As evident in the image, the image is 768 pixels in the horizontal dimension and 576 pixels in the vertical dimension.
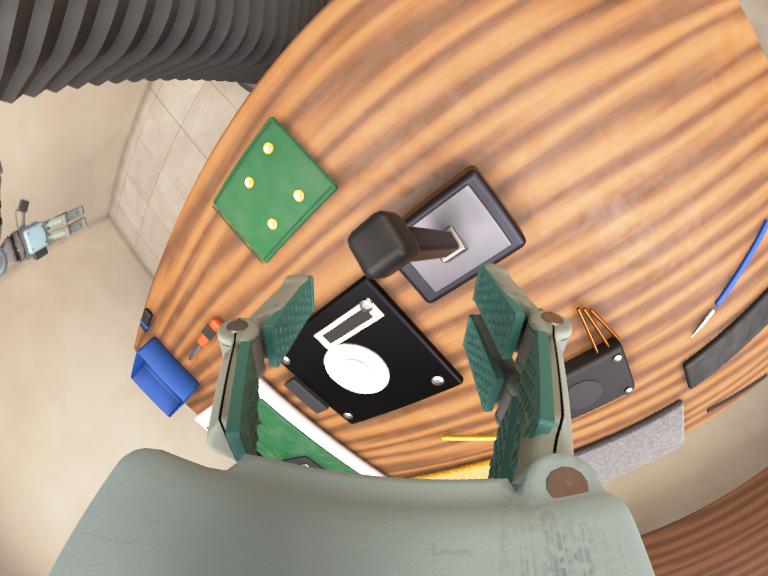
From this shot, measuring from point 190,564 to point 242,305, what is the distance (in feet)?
1.865

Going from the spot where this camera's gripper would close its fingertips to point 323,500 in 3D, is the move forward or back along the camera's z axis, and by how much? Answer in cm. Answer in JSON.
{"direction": "back", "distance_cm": 9.7}

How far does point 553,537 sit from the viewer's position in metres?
0.025

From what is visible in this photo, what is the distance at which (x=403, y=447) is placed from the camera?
2.075 feet

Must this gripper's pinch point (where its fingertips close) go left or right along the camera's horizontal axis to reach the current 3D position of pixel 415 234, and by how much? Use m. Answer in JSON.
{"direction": "right", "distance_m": 0.020}

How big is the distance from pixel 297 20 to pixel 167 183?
1292 mm

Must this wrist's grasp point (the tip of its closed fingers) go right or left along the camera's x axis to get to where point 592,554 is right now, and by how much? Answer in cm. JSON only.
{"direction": "right", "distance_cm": 2.3}

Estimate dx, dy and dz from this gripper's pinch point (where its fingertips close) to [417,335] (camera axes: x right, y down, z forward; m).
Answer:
(0.046, 0.058, 0.313)

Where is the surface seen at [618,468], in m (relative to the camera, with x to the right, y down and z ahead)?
(0.574, 0.442, 0.501)

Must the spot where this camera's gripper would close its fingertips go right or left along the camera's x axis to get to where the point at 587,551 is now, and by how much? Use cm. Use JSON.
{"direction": "right", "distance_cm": 2.2}

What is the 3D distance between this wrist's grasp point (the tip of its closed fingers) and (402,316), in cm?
30.7

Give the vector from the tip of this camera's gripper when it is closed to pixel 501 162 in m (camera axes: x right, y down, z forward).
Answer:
(0.132, -0.156, 0.185)

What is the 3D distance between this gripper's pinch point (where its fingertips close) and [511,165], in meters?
0.279

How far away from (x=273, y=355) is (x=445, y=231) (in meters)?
0.224

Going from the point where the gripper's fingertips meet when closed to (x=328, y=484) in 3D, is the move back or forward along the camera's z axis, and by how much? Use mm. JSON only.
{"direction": "back", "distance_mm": 92}

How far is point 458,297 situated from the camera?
415mm

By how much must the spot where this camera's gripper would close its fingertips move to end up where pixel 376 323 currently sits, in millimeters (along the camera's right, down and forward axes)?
(-14, 41, 319)

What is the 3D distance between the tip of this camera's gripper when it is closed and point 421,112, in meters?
0.281

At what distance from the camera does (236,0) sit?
339 mm

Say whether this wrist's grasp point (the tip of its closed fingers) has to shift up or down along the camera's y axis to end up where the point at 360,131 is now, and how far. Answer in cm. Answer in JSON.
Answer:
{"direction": "up", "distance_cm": 20.0}
